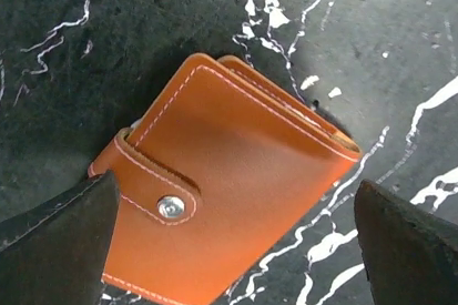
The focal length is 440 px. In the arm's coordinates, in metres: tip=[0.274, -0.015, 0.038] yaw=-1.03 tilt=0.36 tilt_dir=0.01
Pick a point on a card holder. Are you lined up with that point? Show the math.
Card holder: pixel (226, 162)
Going straight down, the gripper lands at: (231, 175)
Gap right in the picture ≈ -0.001 m
Gap up in the picture ≈ 0.005 m
Picture right, in the arm's axes = (cos(yaw), sin(yaw)) = (cos(-1.03), sin(-1.03)) = (0.515, -0.857)
Picture up, in the arm's axes = (-sin(yaw), cos(yaw)) = (0.857, 0.515)
Move = gap right × picture right + gap up × picture up = -0.001 × (0.515, -0.857) + 0.005 × (0.857, 0.515) = (0.004, 0.003) m
New position = tip + move = (0.274, -0.015) + (0.004, 0.003) = (0.278, -0.012) m
Length of the move = √(0.004² + 0.003²) = 0.005 m
Lined up (within 0.02 m)? 0.005 < 0.02, so yes
